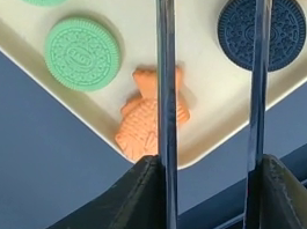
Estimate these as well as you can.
the spot at <29, 136> / the orange fish-shaped cookie at <149, 113> distance (cm):
9.4
the orange fish-shaped cookie at <149, 113> z-depth (cm):
26.8
camera-to-spot at <119, 56> distance (cm):
26.4
lens-to-spot at <60, 100> distance (cm):
27.7
